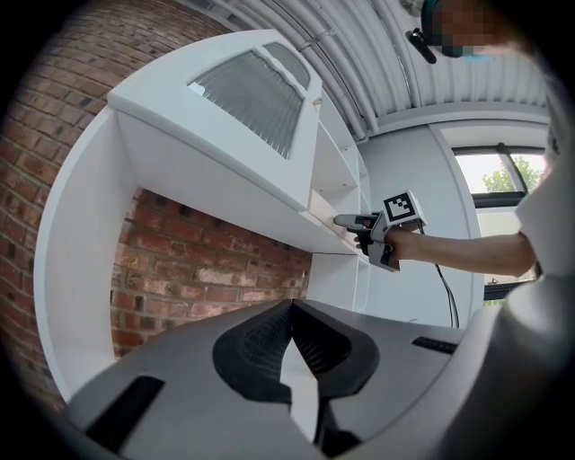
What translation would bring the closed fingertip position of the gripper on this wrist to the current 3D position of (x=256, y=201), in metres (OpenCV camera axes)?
(-0.064, -0.103, 0.113)

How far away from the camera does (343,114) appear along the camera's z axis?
100.5 cm

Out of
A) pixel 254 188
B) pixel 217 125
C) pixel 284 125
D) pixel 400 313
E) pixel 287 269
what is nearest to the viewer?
pixel 217 125

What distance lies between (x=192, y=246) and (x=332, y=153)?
0.56 m

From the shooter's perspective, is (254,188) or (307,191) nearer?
(254,188)

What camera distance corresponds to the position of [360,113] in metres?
1.19

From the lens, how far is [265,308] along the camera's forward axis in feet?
0.29

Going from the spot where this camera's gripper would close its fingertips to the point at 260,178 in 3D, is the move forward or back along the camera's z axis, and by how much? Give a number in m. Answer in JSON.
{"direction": "forward", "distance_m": 0.053}

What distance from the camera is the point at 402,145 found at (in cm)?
102.8

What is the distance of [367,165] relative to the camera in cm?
124.4

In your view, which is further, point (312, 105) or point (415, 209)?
point (312, 105)

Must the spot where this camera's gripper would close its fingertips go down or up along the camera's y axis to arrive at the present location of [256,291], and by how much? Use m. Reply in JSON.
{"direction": "down", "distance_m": 0.192}

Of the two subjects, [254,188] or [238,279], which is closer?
[254,188]

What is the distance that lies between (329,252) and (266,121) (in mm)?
511

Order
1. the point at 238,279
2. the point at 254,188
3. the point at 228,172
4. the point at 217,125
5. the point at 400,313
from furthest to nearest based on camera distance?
the point at 400,313 → the point at 238,279 → the point at 254,188 → the point at 228,172 → the point at 217,125

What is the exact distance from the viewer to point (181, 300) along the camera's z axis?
0.31 m

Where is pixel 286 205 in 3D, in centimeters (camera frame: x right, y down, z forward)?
(-0.6, -4.1, 21.7)

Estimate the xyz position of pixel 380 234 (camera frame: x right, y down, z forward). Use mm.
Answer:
(178, 6, 238)

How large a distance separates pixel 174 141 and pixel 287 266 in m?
0.63

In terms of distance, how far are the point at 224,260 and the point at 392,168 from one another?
1535 millimetres

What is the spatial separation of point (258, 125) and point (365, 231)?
296 mm

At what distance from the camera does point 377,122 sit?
1122 millimetres

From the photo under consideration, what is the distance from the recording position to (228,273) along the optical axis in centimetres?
43.4

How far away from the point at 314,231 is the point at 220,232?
30.7 centimetres

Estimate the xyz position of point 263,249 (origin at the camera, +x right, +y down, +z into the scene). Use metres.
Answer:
(-0.109, 0.077, 0.555)

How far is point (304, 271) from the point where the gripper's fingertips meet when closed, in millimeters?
671

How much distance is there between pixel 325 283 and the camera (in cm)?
57.2
